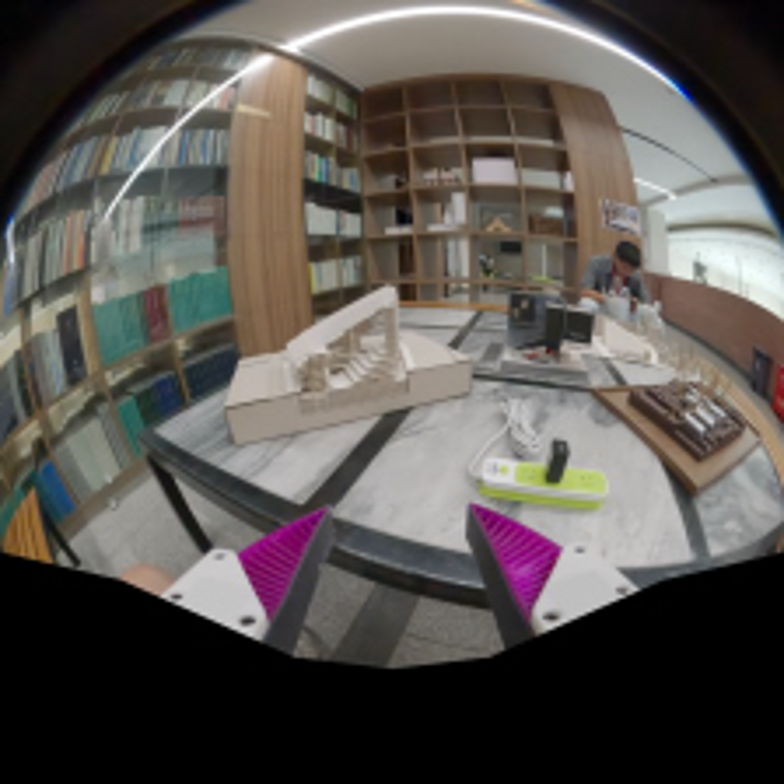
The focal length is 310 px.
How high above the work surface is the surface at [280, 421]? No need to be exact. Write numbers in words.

four centimetres

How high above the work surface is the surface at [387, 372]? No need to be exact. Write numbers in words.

nine centimetres

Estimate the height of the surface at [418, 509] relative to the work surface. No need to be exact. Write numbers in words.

zero centimetres

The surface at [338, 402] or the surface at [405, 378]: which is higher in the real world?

the surface at [405, 378]

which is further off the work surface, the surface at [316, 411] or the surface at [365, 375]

the surface at [365, 375]

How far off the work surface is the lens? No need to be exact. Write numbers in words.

thirty-one centimetres

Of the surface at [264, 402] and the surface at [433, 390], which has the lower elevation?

the surface at [433, 390]

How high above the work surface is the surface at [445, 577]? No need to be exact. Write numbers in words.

zero centimetres

